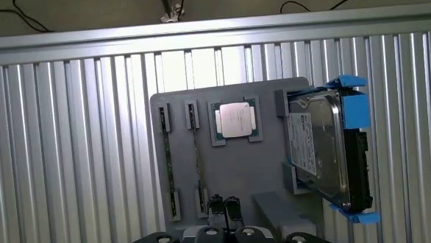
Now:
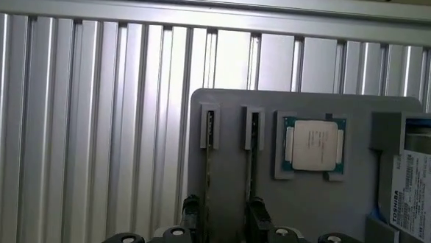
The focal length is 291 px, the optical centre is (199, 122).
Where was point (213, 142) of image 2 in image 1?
[166, 127]
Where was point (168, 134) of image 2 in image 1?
[138, 128]
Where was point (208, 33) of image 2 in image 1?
[155, 55]
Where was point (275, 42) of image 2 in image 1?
[201, 54]
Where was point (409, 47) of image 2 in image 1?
[294, 42]
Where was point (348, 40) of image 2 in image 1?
[251, 44]
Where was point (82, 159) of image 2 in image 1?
[83, 154]
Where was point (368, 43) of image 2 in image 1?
[265, 44]
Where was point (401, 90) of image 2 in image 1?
[294, 72]
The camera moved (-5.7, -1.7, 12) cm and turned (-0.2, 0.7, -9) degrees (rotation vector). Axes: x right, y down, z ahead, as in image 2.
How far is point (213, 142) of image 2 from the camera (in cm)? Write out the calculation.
Match in image 1: (166, 127)
Lens distortion: small
Corrected for the turn = (166, 127) rotated by (0.2, -0.7, 9) degrees = (162, 120)
Shift in x = 162 - 213 = -51 px
Pixels from centre = 162 - 199 = -37 px
Depth = (focal length * move right - pixels from centre * move ahead) / shift = (291 * (-5.7) - (-37) * 12) / (-51) = (-1658.7 - (-444)) / (-51) = -1214.7 / (-51) = 23.8 cm
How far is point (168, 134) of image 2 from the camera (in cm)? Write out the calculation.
Match in image 1: (138, 128)
Lens distortion: small
Corrected for the turn = (138, 128) rotated by (0.2, -0.7, 9) degrees = (134, 117)
Shift in x = 134 - 168 = -34 px
Pixels from centre = 134 - 199 = -65 px
Depth = (focal length * move right - pixels from centre * move ahead) / shift = (291 * (-5.7) - (-65) * 12) / (-34) = (-1658.7 - (-780)) / (-34) = -878.7 / (-34) = 25.8 cm
